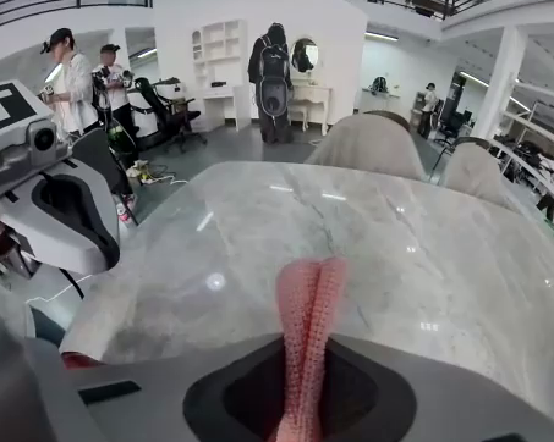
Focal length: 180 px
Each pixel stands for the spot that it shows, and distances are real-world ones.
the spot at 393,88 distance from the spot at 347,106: 2.30 m
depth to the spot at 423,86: 3.18 m
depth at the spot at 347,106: 2.76 m
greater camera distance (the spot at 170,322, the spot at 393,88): the spot at 393,88
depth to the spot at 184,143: 2.77 m
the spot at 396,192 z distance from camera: 0.29 m
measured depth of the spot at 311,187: 0.30 m
